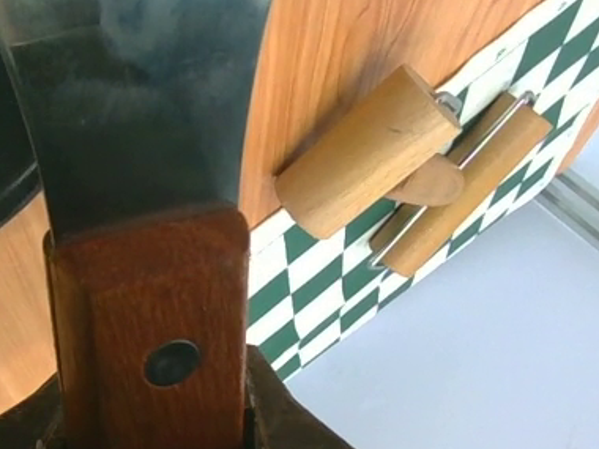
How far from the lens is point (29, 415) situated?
0.293 feet

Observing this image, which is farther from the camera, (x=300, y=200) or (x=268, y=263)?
(x=268, y=263)

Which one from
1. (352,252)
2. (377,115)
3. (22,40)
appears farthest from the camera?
(352,252)

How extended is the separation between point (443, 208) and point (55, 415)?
0.30 m

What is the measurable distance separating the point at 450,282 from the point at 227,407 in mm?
562

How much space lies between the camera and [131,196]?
0.243 ft

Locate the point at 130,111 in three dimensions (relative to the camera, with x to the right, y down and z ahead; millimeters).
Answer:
(-18, -12, 70)

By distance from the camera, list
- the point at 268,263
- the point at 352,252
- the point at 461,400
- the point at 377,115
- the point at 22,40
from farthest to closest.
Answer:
the point at 461,400
the point at 352,252
the point at 268,263
the point at 377,115
the point at 22,40

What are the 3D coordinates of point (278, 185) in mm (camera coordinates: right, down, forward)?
(-9, -14, 251)

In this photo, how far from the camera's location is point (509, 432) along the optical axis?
55.7cm

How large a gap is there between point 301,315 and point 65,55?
0.35 m

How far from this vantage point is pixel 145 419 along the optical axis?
0.251ft

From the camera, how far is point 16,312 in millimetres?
197

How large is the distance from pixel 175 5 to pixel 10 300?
0.486 feet

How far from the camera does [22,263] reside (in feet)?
0.60

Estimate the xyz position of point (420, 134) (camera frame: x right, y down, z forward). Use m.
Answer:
(0.037, -0.028, 0.229)

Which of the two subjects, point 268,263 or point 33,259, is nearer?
point 33,259

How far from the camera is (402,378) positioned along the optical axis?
0.57 m

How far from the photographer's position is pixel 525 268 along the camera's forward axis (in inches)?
25.44

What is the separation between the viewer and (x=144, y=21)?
67 mm

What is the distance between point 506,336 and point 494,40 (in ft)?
1.15

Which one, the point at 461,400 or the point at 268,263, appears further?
the point at 461,400

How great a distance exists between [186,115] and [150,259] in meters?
0.02
